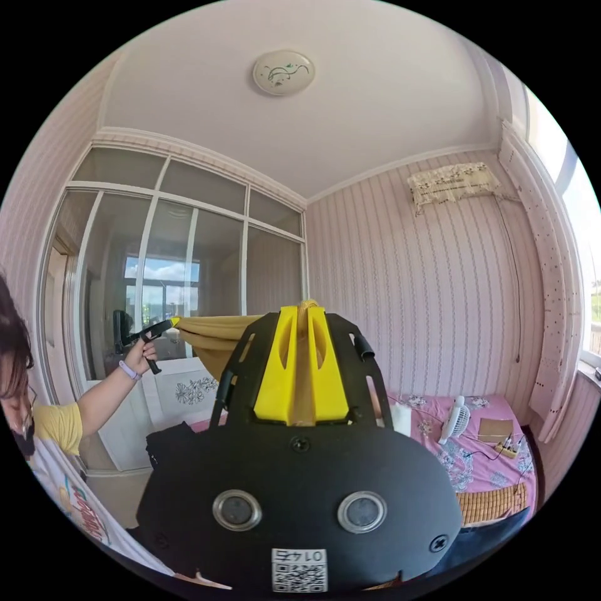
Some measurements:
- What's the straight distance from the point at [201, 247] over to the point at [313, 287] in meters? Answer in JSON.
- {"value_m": 1.48}
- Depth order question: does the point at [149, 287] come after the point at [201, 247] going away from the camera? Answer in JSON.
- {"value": false}
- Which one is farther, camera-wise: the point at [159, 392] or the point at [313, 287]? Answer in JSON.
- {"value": "point at [313, 287]"}
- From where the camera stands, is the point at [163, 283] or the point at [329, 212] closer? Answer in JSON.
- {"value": "point at [163, 283]"}
